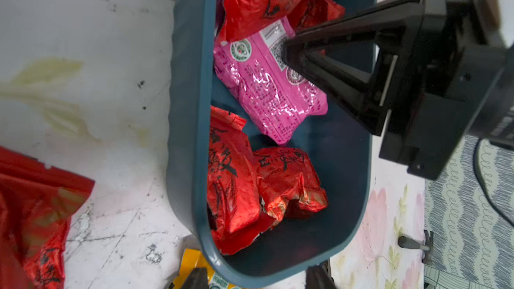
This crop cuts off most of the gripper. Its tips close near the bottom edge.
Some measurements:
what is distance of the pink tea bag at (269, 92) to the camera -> 17.2 cm
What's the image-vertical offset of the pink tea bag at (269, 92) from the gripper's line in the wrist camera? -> up 3.7 cm
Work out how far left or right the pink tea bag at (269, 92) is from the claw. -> right 0.8 cm
